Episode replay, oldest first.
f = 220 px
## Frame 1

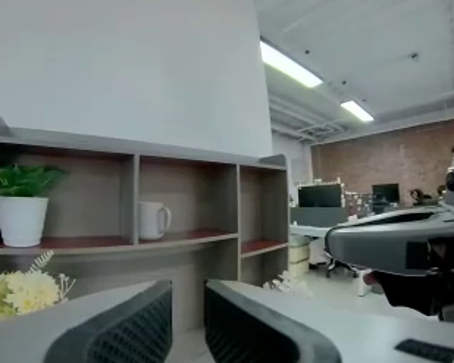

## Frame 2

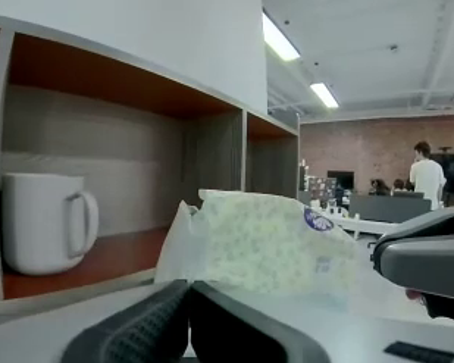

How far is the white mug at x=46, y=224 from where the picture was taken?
Approx. 6 inches.
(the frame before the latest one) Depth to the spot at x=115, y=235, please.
Approx. 20 inches.
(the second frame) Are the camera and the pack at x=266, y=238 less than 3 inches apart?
No.
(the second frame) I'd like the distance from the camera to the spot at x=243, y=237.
Approx. 5 inches.
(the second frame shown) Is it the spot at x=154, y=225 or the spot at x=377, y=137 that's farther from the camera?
The spot at x=377, y=137.
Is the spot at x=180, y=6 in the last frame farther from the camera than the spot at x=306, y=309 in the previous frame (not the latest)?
Yes.
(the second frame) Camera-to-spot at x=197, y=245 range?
Approx. 4 inches.
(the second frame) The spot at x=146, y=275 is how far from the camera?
Approx. 8 inches.
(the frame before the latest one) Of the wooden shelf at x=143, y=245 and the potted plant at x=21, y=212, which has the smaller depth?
The potted plant.
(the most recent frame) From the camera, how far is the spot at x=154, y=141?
Approx. 14 inches.
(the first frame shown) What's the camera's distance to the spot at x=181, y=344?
Approx. 22 inches.
